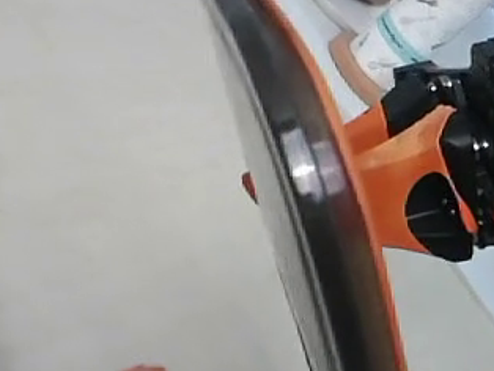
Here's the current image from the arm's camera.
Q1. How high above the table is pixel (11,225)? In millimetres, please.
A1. roughly 0 mm

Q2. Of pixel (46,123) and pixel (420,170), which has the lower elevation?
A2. pixel (46,123)

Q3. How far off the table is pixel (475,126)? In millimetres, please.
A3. roughly 255 mm

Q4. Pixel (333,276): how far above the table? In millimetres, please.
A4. roughly 269 mm

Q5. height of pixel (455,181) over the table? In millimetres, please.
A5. roughly 240 mm

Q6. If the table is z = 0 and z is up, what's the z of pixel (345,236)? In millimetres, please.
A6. roughly 273 mm

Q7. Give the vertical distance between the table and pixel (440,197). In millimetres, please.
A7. roughly 231 mm

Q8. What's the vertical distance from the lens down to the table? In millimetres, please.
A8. roughly 314 mm

